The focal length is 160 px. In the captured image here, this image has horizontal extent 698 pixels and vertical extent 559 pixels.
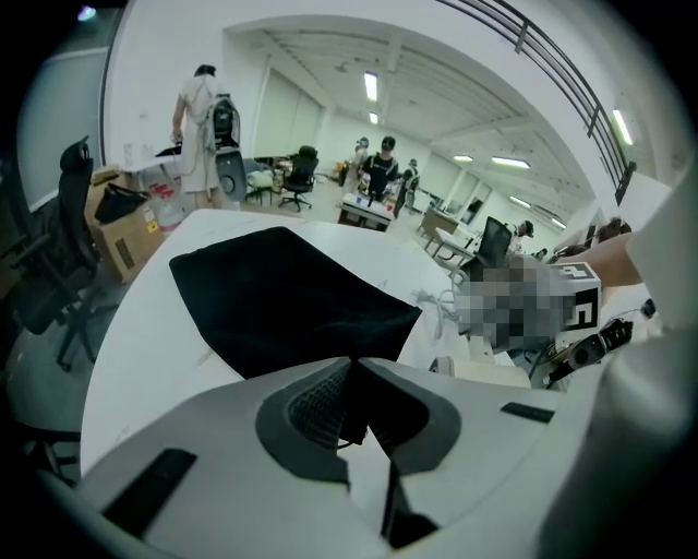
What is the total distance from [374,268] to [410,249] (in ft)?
0.705

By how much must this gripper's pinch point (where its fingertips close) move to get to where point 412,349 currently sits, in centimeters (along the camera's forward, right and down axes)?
(12.3, 8.6, 6.0)

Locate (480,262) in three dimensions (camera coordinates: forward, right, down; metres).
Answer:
(1.253, 1.150, -0.122)

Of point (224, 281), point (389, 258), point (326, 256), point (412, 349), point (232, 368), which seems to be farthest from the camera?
point (389, 258)

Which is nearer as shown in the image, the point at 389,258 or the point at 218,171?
the point at 389,258

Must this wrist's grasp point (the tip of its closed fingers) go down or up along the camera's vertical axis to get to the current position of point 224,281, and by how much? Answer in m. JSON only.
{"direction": "up", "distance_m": 0.047}

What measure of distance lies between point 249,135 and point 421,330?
351.1 centimetres

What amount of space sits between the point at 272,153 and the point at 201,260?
4286 mm

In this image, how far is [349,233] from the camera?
457 mm

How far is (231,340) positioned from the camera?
0.453 feet

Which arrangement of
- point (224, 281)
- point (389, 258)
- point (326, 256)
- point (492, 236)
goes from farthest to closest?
point (492, 236) → point (389, 258) → point (326, 256) → point (224, 281)

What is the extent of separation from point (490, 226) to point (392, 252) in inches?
56.15

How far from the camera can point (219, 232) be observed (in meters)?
0.289

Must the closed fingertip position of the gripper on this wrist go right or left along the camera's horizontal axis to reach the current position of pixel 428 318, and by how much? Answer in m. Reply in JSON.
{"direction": "right", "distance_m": 0.140}

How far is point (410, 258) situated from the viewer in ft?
1.528

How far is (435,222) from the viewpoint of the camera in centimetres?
375.3

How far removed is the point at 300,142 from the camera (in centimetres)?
386.7

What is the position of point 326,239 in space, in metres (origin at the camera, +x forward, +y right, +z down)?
(0.391, -0.060, -0.089)

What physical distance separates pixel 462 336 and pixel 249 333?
36.3cm

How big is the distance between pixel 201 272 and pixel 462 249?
2.298 m

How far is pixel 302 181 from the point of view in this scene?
9.474 feet

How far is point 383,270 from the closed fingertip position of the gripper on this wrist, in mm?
276

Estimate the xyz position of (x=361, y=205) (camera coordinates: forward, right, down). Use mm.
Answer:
(1702, 108, -764)

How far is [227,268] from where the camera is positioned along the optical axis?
19.5 centimetres

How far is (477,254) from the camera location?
1.239 metres

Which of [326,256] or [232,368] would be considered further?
[326,256]
